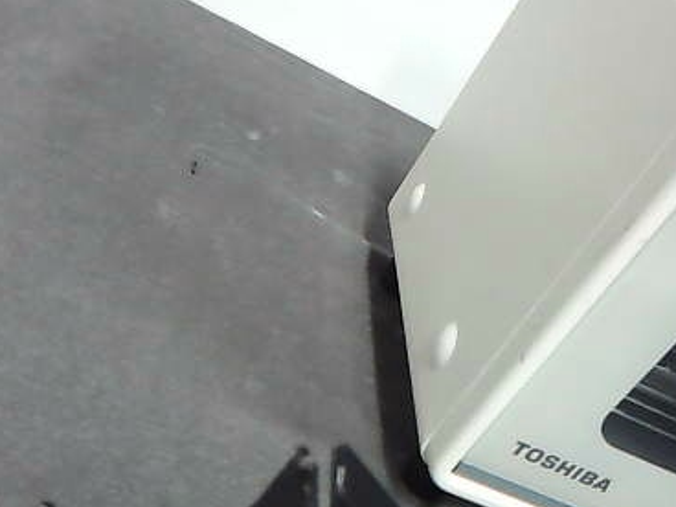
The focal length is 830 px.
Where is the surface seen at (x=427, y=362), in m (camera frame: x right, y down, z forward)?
(0.035, 0.043, 0.325)

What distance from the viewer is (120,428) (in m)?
0.28

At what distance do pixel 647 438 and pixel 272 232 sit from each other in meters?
0.22

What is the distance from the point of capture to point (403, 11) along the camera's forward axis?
0.66 meters

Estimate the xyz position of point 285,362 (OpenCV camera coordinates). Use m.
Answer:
(-0.022, 0.047, 0.353)

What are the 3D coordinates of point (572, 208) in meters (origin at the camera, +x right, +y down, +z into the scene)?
(0.077, -0.015, 0.275)

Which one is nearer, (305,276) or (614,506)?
(614,506)

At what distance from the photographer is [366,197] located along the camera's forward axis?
1.753 ft

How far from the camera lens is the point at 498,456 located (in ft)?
0.95

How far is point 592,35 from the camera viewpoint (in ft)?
1.02

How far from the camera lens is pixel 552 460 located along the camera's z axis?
29.3 cm

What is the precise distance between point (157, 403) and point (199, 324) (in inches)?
2.13

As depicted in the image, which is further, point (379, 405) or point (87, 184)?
point (87, 184)

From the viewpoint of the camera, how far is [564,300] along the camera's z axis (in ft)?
0.85

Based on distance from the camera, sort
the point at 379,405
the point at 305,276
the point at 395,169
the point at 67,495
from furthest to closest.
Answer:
1. the point at 395,169
2. the point at 305,276
3. the point at 379,405
4. the point at 67,495

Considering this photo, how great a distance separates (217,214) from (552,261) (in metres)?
0.20

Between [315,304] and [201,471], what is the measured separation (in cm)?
13.6

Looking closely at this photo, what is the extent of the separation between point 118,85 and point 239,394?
0.789ft

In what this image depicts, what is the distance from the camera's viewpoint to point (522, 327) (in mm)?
273

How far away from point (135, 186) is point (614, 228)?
242mm

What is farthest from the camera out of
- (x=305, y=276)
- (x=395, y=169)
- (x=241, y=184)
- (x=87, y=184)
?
(x=395, y=169)

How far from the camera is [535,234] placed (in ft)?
0.95
